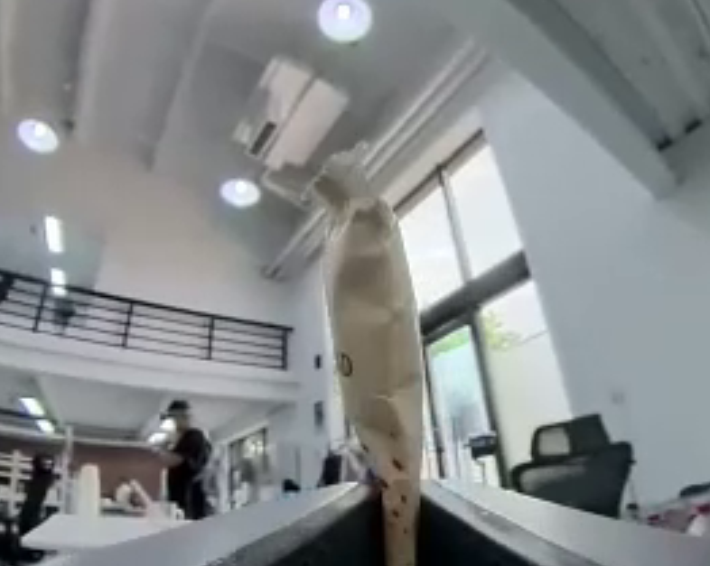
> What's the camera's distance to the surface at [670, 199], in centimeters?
227 centimeters.
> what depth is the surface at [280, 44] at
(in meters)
4.80 meters.
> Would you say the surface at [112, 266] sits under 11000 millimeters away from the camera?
Yes.
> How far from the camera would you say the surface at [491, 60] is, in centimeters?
385 centimeters.
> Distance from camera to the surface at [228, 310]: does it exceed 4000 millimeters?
Yes.
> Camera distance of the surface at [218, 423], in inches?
283 inches.
